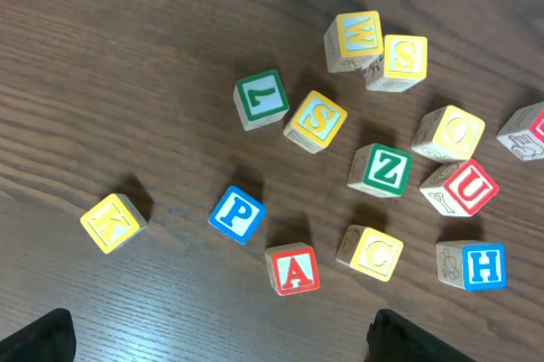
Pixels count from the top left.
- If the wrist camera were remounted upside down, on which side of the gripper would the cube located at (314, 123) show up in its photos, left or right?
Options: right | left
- left
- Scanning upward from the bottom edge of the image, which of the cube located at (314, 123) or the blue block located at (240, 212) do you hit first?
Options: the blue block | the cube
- the blue block
